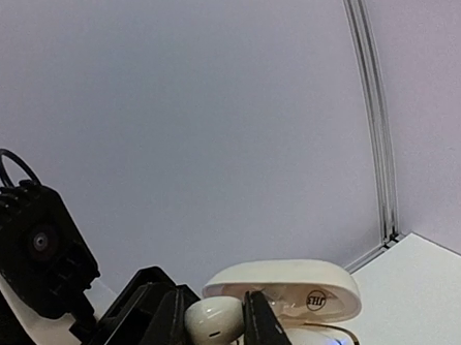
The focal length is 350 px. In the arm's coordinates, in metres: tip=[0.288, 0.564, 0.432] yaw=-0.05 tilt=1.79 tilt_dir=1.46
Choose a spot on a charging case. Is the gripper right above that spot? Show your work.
Charging case: at (312, 295)
Where the gripper would land: (213, 306)
Offset right in the image ≈ 0.030 m
Offset up in the image ≈ 0.007 m
Image right, in the arm's axes = (cos(yaw), sin(yaw)) = (cos(-0.05), sin(-0.05)) = (0.999, -0.050)
Image up, in the arm's axes = (-sin(yaw), cos(yaw)) = (0.050, 0.999)
Move = offset right × image right + offset up × image up = 0.030 × (0.999, -0.050) + 0.007 × (0.050, 0.999) = (0.030, 0.005) m
Goal = tip + move = (0.288, 0.564) + (0.030, 0.005) = (0.318, 0.569) m
Length of the move = √(0.030² + 0.005²) = 0.030 m
Lined up (within 0.02 m)? 0.030 ≥ 0.02, so no
